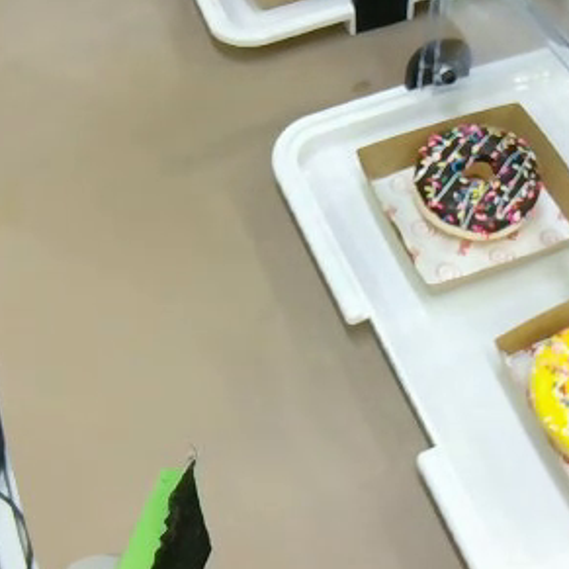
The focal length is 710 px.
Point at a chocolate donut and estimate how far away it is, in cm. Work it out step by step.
Position in the image: (478, 175)
Endpoints: (415, 169), (537, 195)
Size in pixels = √((537 − 415)² + (195 − 169)²) = 125 px
Physical size ≈ 9.0 cm
Distance from the camera = focal length × physical size ÷ size in pixels = 710 × 9.0 ÷ 125 = 51.1 cm
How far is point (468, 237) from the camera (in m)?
0.49
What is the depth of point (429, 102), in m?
0.56
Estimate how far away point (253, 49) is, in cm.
62.3
